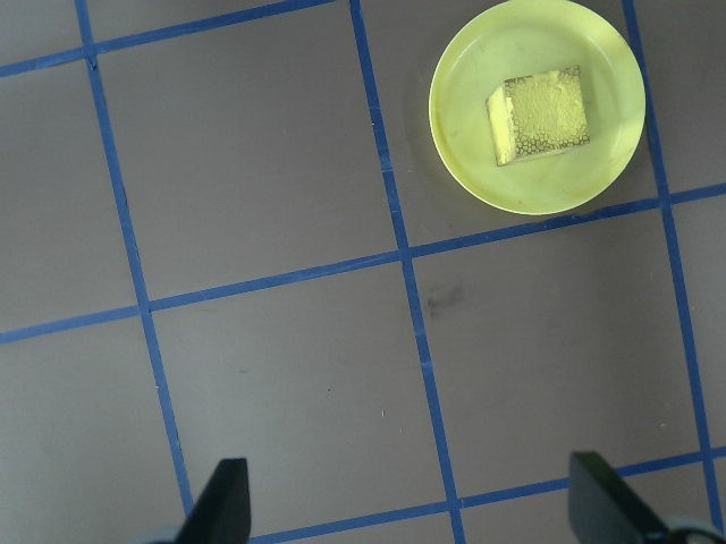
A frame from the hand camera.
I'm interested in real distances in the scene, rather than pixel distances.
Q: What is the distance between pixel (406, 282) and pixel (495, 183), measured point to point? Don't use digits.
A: twelve centimetres
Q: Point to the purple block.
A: not in this picture
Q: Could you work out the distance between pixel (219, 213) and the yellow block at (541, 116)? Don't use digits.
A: twenty-nine centimetres
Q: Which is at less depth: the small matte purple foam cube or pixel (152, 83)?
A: no small matte purple foam cube in this image
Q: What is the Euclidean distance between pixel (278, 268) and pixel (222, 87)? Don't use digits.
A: seventeen centimetres
